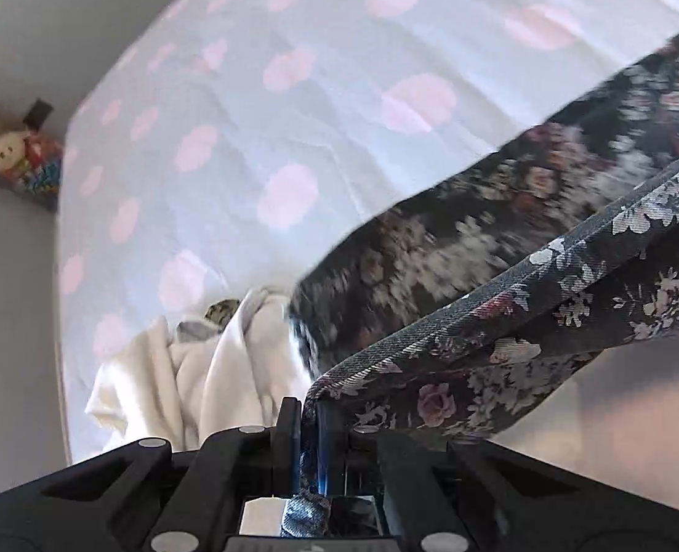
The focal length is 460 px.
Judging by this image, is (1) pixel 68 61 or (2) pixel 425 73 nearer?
(2) pixel 425 73

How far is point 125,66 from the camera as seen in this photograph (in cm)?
75.9

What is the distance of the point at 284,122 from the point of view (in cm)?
44.0

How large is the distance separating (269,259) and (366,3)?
0.31 meters

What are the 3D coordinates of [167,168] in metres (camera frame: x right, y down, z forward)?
(-0.208, -0.134, 0.526)

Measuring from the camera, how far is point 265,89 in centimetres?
47.7

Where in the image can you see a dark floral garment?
(586,253)

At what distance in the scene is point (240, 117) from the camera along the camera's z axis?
482mm

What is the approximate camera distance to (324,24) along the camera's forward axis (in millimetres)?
466

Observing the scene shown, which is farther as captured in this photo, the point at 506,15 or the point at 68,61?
the point at 68,61

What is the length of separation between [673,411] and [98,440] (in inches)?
20.79

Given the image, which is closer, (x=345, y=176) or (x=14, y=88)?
(x=345, y=176)

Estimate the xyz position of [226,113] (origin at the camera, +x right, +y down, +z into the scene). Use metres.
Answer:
(-0.128, -0.189, 0.499)

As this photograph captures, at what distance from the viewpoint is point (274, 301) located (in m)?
0.34

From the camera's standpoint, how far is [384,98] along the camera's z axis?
384 mm

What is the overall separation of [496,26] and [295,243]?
26.7cm

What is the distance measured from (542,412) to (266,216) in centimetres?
28.0

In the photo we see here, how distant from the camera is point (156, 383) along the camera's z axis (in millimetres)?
330
